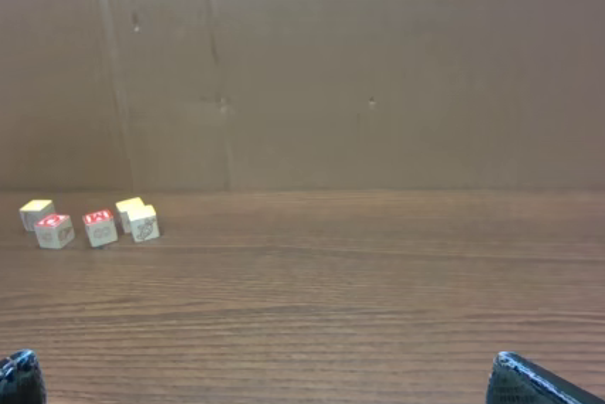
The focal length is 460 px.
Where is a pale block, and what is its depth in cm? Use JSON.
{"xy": [54, 228], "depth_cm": 52.7}
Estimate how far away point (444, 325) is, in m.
0.370
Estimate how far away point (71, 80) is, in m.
0.629
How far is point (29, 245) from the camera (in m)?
0.550
